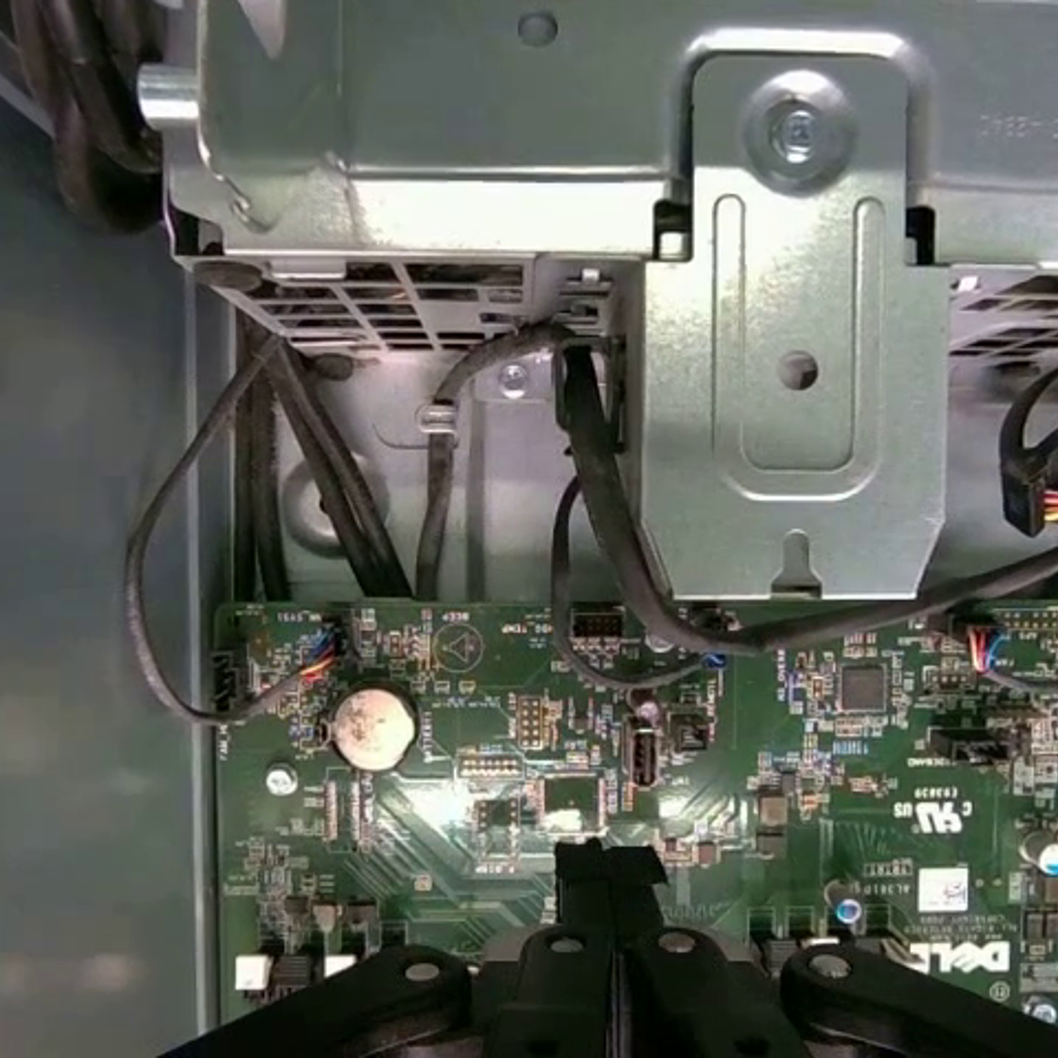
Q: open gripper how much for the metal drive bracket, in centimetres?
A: 4.8 centimeters
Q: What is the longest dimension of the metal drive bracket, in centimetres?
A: 8.2 centimeters
